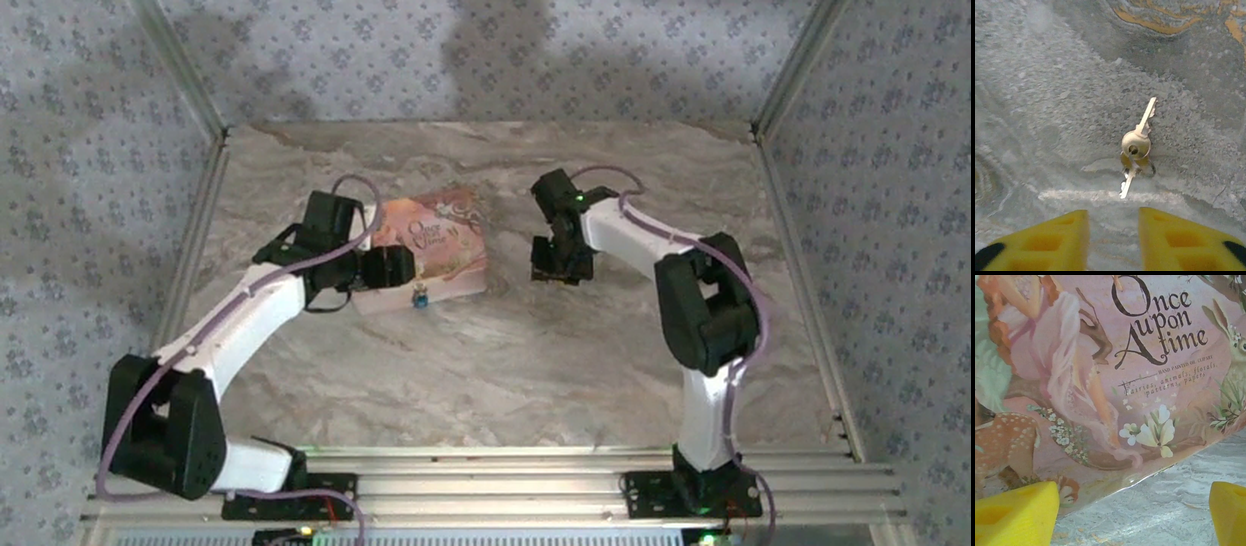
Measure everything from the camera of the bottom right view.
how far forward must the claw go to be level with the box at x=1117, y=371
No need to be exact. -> 59 mm.
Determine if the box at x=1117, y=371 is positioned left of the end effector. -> Yes.
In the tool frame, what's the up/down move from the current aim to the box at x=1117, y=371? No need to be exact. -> 36 mm up.
